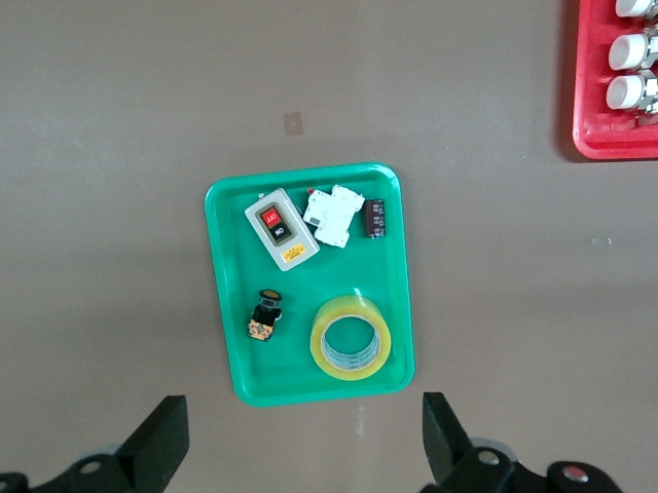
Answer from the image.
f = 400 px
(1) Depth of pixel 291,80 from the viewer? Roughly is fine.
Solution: Roughly 53 centimeters.
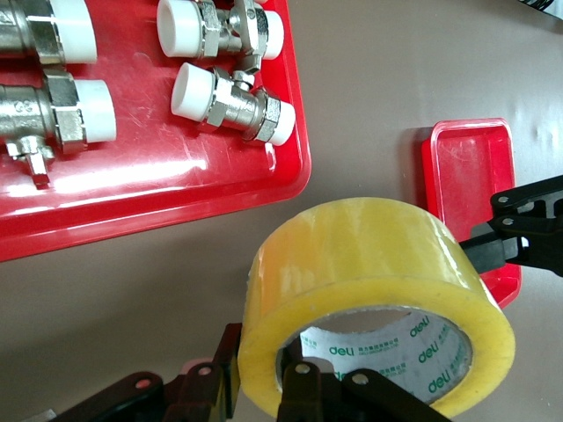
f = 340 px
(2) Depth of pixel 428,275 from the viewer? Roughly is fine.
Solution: Roughly 11 centimeters.
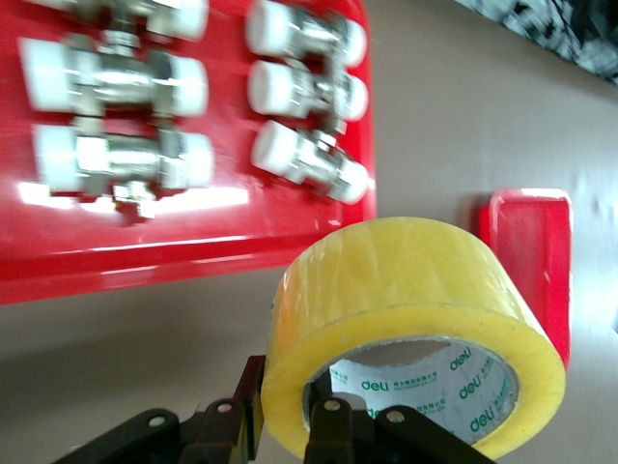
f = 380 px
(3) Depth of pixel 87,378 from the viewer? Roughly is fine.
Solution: Roughly 27 centimeters.
